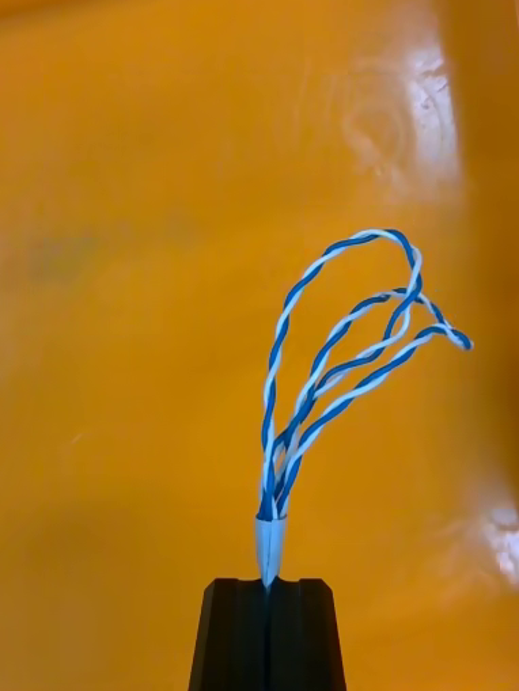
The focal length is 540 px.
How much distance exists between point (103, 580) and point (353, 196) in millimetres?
151

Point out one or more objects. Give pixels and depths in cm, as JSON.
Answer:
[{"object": "yellow bins", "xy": [406, 120], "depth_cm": 15.3}]

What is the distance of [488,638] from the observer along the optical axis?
7.68 inches

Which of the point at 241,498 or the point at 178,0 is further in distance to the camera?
the point at 241,498

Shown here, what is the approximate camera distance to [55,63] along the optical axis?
148 mm

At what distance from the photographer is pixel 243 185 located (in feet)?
0.512

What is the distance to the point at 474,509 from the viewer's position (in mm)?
183

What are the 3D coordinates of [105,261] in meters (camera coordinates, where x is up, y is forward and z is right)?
(0.025, 0.160, -0.046)

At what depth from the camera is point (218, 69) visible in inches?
5.85

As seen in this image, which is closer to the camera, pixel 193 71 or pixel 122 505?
pixel 193 71

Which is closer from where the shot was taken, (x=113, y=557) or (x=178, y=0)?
(x=178, y=0)

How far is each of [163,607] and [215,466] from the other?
0.056m

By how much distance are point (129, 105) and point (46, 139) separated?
0.084 feet

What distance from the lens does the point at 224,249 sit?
0.525 feet

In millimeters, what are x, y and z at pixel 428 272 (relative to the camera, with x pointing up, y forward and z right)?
(23, 163, 52)

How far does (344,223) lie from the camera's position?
0.522ft

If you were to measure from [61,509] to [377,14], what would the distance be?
180mm

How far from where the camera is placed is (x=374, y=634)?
19.3 cm
